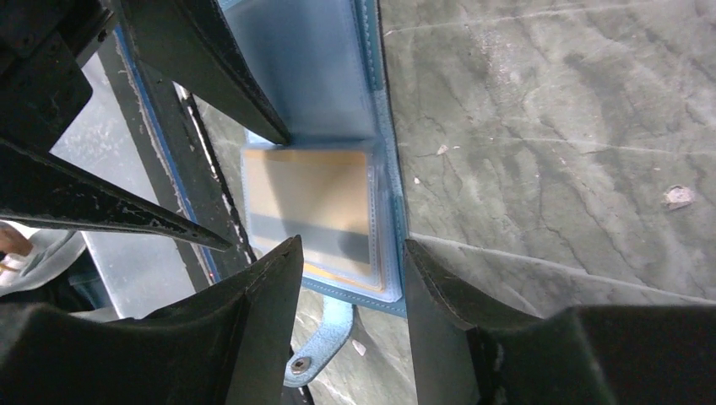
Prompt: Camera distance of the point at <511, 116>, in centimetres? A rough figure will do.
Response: around 11cm

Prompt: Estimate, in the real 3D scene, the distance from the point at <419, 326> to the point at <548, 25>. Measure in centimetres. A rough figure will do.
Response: around 9cm

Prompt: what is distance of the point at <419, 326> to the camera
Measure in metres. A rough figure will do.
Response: around 0.10m

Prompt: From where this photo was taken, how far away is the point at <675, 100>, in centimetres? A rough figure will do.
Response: around 9cm

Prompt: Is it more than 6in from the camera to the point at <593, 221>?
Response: no

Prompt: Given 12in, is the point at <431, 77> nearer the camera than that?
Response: yes

